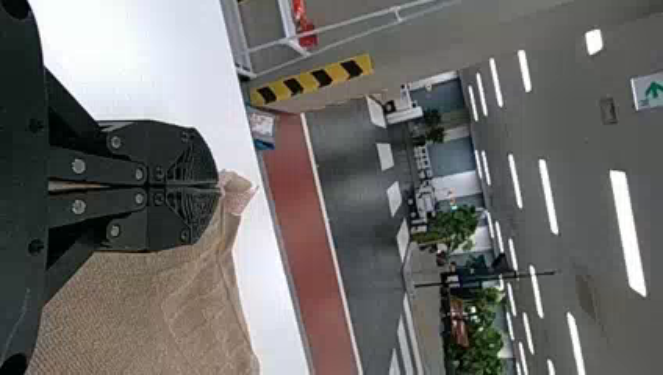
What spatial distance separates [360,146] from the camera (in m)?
5.223

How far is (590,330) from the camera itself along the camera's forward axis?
4824 mm

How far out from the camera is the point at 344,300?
3.201m

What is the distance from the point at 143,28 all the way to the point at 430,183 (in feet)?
30.805

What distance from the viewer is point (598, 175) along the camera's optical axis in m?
3.753

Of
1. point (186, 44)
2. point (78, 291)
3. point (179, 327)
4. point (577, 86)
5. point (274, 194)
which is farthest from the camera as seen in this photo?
point (577, 86)

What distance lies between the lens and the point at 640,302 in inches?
132.50

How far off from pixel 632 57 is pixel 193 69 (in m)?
3.630

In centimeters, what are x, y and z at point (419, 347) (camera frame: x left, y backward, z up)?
(-163.1, -623.3, -299.5)

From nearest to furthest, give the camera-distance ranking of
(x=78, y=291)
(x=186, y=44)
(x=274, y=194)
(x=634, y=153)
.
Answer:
1. (x=78, y=291)
2. (x=186, y=44)
3. (x=274, y=194)
4. (x=634, y=153)

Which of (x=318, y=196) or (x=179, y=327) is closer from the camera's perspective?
(x=179, y=327)

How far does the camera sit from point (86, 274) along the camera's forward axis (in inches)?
9.13

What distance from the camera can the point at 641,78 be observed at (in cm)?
230.2

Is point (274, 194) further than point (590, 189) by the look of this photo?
No

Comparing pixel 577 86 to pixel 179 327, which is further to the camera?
pixel 577 86

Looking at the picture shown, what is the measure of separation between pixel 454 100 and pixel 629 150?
6189mm

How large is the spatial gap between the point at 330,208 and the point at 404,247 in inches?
165.10

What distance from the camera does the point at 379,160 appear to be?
21.178 feet

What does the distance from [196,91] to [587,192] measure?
4.961 meters

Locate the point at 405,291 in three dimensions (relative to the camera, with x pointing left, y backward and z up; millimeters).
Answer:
(-1379, -6295, -1964)

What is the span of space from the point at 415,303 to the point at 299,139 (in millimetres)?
4974

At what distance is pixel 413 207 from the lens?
9.176 m

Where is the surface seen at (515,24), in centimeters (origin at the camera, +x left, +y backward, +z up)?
(-95.6, -174.7, 84.4)
